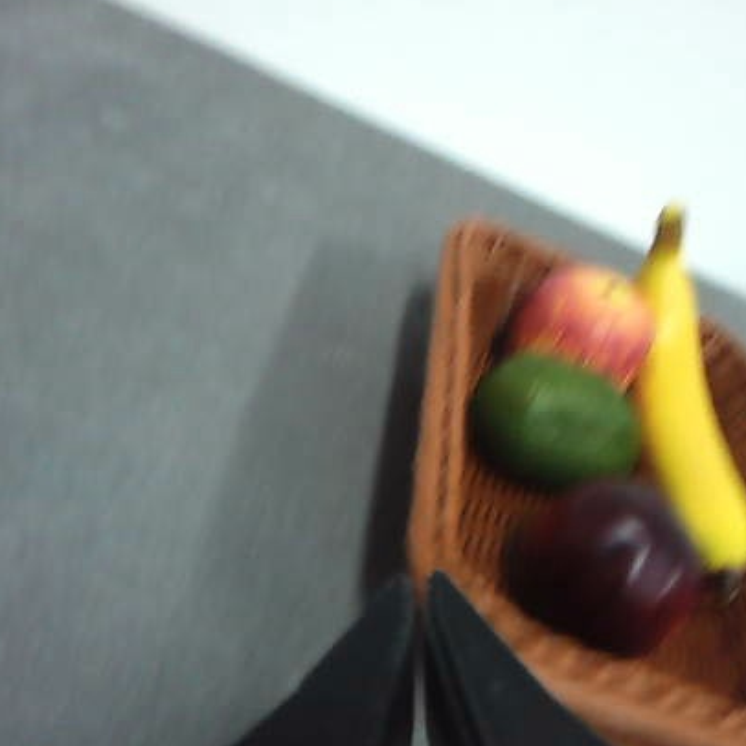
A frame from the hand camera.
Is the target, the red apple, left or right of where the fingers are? With the gripper as reference, the red apple sits to the right.
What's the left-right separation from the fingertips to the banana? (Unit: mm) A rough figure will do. The off-center distance of the banana from the gripper centerline is 127mm right.
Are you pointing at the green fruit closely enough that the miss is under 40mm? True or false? false
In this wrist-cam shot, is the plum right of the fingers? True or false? true
